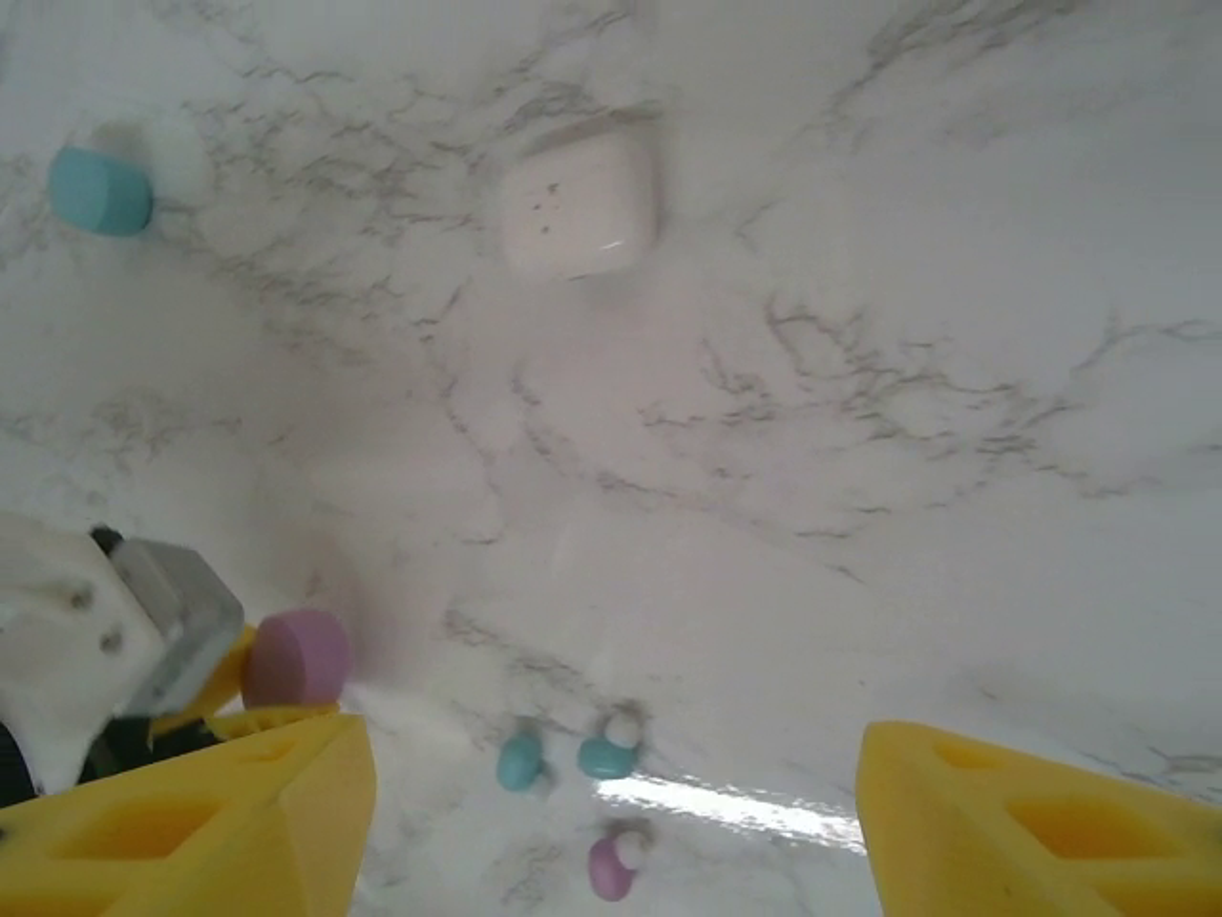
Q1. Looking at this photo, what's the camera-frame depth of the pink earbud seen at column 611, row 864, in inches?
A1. 10.8 inches

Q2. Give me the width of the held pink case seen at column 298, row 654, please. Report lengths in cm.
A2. 4.2 centimeters

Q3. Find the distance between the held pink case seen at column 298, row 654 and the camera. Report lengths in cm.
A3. 30.2 centimeters

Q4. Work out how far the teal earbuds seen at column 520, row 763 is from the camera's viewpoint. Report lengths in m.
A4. 0.286 meters

